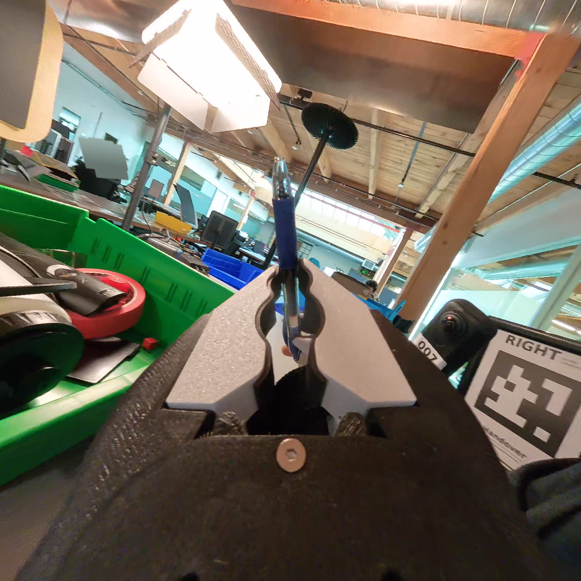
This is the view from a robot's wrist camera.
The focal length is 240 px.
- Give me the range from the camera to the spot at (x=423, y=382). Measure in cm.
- The camera sees the spot at (x=423, y=382) at a depth of 6.8 cm.
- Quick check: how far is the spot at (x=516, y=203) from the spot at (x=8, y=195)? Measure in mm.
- As the crow flies, the spot at (x=516, y=203) to the spot at (x=8, y=195) is 5258 mm.
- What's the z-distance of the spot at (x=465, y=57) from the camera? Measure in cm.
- The depth of the spot at (x=465, y=57) is 181.0 cm.
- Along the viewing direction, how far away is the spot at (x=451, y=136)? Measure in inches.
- From the viewpoint of this photo, the spot at (x=451, y=136) is 128.9 in away.
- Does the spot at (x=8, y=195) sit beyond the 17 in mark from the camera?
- No
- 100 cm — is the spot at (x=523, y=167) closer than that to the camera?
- No
